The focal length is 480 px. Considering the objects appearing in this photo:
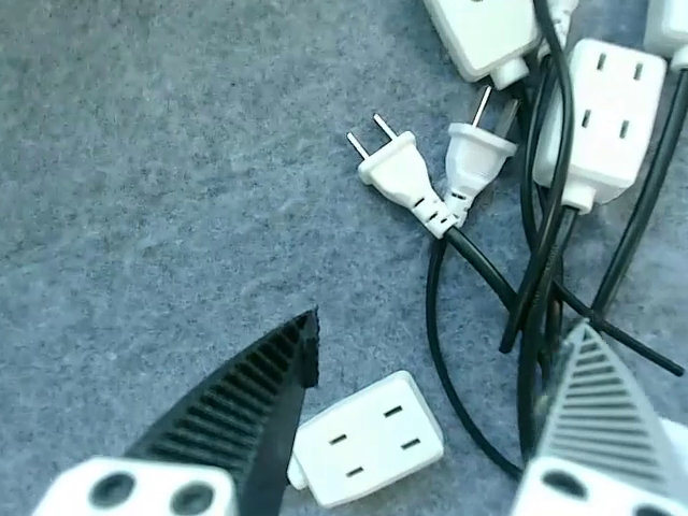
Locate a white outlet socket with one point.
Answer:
(368,441)

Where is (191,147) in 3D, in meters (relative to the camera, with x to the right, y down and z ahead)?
(-0.063, -0.046, 0.203)

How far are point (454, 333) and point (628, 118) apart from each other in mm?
93

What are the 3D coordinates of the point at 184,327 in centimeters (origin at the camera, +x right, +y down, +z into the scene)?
(-6.6, 2.9, 20.3)

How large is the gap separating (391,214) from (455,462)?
9.5 centimetres

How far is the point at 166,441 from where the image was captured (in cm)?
8.5

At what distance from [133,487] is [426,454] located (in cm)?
12.6

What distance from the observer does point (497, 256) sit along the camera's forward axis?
7.16 inches

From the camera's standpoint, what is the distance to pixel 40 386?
21.3cm

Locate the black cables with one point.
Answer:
[538,270]

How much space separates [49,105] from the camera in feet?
0.716

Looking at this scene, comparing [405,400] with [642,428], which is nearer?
[642,428]

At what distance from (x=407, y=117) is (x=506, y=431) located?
0.406 feet

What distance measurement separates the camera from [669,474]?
0.254 feet

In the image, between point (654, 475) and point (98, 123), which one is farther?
point (98, 123)

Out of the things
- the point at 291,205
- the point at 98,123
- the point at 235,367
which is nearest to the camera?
the point at 235,367

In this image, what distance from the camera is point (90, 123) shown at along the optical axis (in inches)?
8.45

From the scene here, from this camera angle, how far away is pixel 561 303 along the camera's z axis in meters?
0.175

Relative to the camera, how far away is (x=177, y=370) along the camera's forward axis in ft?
0.666
